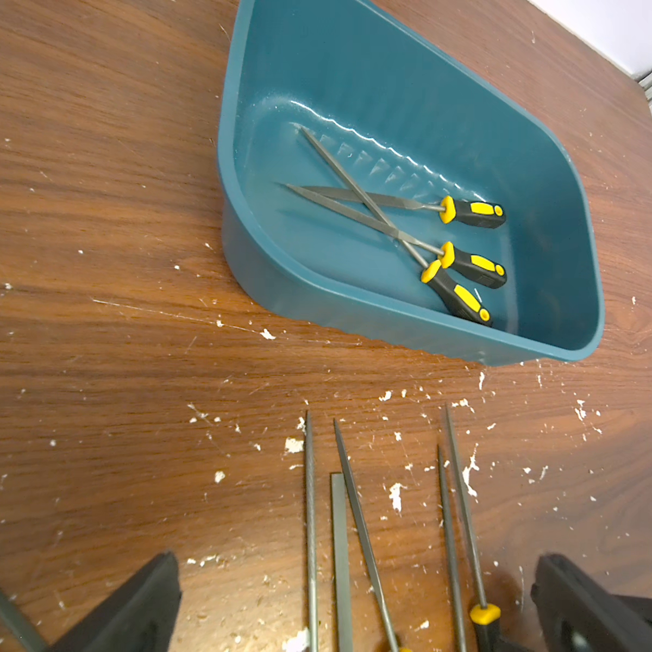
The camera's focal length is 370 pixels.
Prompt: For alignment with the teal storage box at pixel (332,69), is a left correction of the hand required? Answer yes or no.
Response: Yes

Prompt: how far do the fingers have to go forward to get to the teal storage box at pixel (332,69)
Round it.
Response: About 21 centimeters

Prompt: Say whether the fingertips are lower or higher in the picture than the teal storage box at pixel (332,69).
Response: Lower

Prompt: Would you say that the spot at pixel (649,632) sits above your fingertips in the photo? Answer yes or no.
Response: No

